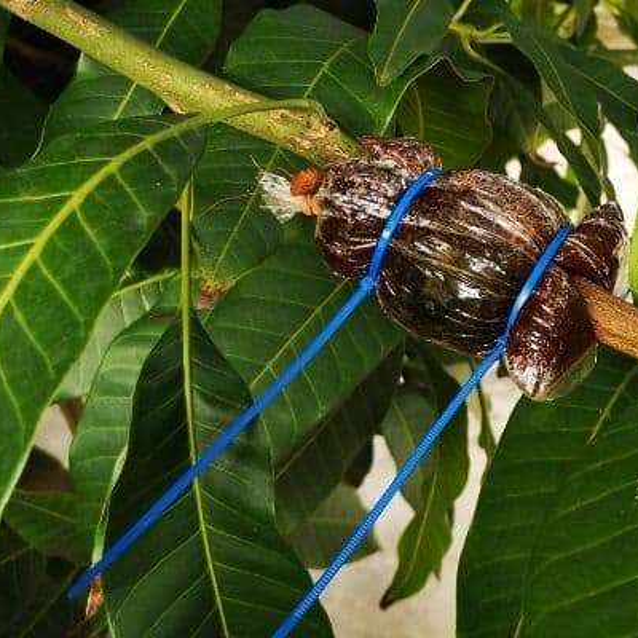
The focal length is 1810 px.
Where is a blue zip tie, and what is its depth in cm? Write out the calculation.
Position in the image: (265, 396)
Opposite edges: (77, 597), (441, 173)
Size in pixels = √((441 - 77)² + (597 - 173)²) = 559 px
Physical size ≈ 15.7 cm
Depth = focal length × physical size / size in pixels = 1810 × 15.7 / 559 = 50.8 cm
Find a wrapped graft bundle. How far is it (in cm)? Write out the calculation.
Position in the image: (463, 255)
Opposite edges: (262, 176), (587, 316)
Size in pixels = √((587 - 262)² + (316 - 176)²) = 354 px
Physical size ≈ 10.0 cm
Depth = focal length × physical size / size in pixels = 1810 × 10.0 / 354 = 51.1 cm
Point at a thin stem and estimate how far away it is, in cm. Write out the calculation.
Position in the image: (185, 249)
Opposite edges: (184, 322), (187, 181)
Size in pixels = √((187 - 184)² + (322 - 181)²) = 141 px
Physical size ≈ 4.3 cm
Depth = focal length × physical size / size in pixels = 1810 × 4.3 / 141 = 55.2 cm
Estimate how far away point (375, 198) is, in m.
0.507
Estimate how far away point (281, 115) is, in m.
0.537
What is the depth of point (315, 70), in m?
0.576
